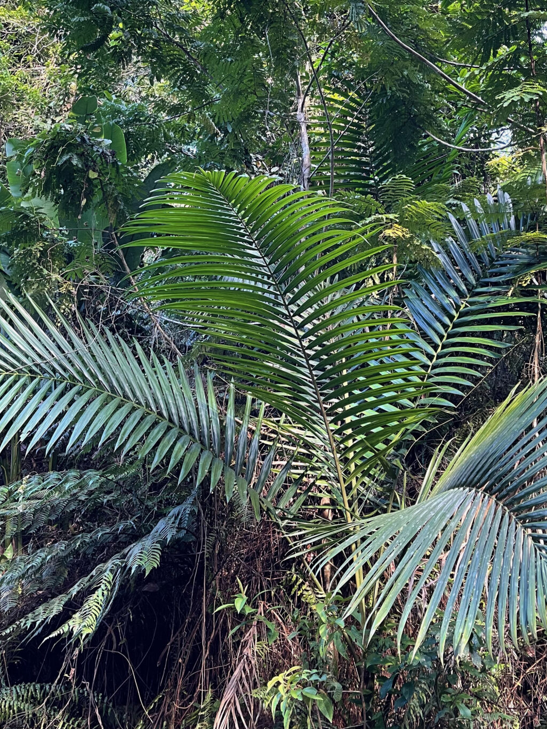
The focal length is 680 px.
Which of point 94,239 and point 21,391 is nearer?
point 21,391

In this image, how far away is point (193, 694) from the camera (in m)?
2.25

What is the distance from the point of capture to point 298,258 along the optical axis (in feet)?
5.94

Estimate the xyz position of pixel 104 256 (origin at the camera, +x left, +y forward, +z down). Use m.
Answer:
(0.78, 3.12, -0.50)

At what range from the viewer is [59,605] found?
224cm

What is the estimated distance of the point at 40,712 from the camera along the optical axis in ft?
8.05

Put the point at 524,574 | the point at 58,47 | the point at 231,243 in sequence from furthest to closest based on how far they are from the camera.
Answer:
1. the point at 58,47
2. the point at 231,243
3. the point at 524,574

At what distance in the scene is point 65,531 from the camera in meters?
2.86

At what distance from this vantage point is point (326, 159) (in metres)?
3.26

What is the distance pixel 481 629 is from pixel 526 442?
605mm

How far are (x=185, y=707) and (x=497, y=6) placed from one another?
2525 millimetres

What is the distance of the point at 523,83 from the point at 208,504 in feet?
5.76

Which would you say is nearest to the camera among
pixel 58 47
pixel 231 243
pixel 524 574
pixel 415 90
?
pixel 524 574

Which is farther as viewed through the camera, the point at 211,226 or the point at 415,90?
the point at 415,90

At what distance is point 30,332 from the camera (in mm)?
2046

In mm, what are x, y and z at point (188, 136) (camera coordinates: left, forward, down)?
(433, 3429, -1172)

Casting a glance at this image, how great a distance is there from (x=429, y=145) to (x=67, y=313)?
1.88 meters

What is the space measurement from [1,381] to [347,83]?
7.20ft

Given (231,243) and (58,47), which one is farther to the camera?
(58,47)

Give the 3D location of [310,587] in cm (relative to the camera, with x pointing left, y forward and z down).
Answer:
(-11, 210, 66)

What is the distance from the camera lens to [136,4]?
297cm

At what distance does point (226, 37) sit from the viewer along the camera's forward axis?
9.56ft

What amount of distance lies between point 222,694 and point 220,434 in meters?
0.80
